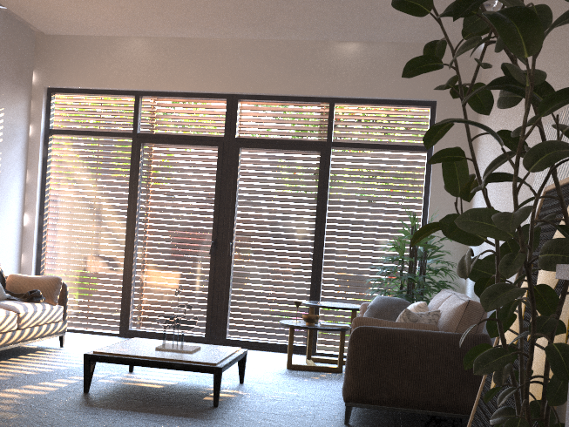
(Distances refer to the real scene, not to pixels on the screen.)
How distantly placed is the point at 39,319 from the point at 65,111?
3.13 meters

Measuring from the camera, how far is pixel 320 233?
875 cm

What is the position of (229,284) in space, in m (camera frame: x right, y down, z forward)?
(-0.63, 0.82, 8.84)

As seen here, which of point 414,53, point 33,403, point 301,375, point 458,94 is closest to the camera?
point 458,94

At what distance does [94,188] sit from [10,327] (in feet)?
9.65

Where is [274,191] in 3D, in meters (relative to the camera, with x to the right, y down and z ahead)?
(-0.11, -0.25, 8.92)

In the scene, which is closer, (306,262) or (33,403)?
(33,403)

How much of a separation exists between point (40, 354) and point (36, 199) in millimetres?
2504

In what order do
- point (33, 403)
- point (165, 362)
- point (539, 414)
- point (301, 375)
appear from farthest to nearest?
point (301, 375), point (165, 362), point (33, 403), point (539, 414)

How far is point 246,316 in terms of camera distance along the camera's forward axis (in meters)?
8.88

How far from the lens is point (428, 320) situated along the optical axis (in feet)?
18.2

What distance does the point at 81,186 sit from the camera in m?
9.21

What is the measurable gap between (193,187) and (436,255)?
9.63ft

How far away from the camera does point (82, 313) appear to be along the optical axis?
912cm

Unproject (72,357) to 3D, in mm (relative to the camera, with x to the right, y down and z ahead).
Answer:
(-2009, 1365, 7145)

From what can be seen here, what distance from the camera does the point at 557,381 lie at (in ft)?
7.48

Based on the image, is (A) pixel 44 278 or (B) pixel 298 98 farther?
(B) pixel 298 98

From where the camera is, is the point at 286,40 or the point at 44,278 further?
the point at 286,40

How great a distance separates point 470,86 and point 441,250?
201 inches

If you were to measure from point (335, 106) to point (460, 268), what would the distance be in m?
6.60

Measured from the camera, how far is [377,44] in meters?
8.69

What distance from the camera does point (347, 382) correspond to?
206 inches

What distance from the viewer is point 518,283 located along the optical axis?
2.87 metres
